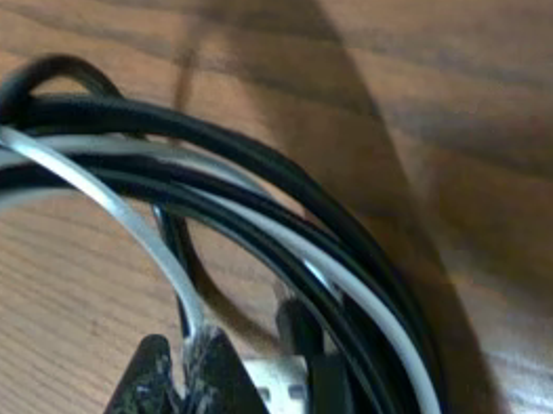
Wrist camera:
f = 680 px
**Question:** From where the camera stands, is the point at 144,404 or the point at 316,47 closer?
**Answer:** The point at 144,404.

**Question:** Along the viewing direction, how far away is the point at 461,114?
**Answer:** 12.5 cm.

**Question:** Estimate the distance from the camera to the point at 465,324.
**Answer:** 12.6 cm.

